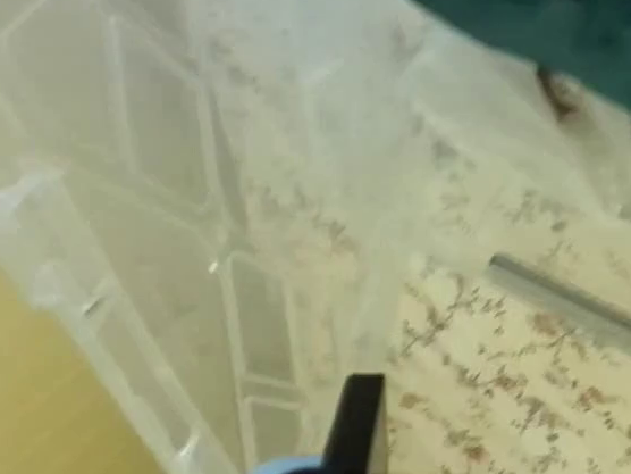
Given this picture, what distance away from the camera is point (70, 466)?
1437 millimetres

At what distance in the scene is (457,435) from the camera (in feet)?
3.904

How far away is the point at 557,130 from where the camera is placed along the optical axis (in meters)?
0.424

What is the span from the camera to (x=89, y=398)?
1.400 metres

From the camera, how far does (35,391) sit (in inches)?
51.71

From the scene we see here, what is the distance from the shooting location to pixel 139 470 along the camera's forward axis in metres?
1.578

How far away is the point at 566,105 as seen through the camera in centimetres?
42.2

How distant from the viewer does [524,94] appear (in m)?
0.426

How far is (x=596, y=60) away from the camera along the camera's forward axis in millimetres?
294
